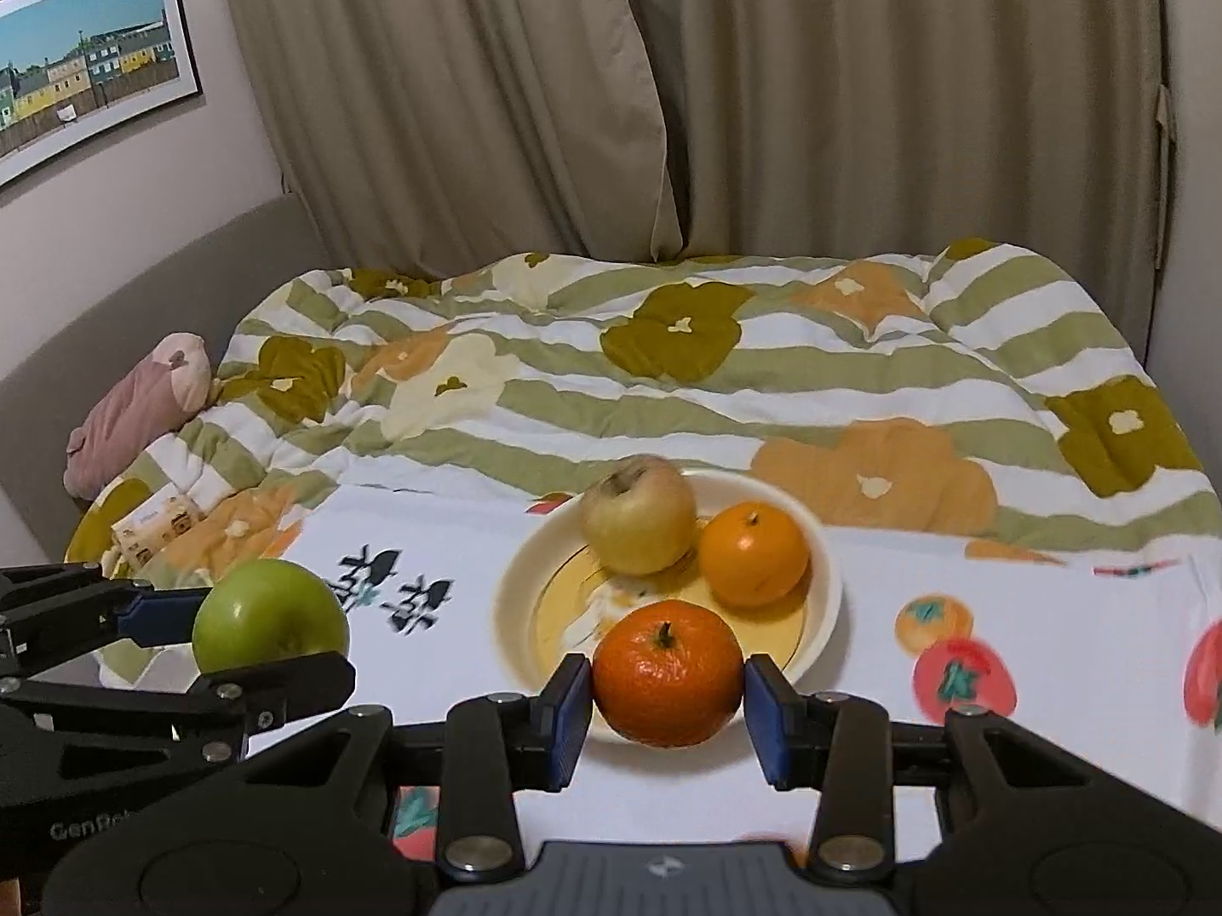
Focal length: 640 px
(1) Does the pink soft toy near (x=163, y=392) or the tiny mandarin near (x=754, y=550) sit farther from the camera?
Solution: Looks like the pink soft toy.
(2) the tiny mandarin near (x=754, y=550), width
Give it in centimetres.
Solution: Just about 5.9 centimetres.
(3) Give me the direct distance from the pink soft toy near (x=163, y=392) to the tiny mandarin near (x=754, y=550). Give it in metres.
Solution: Best guess: 1.173 metres.
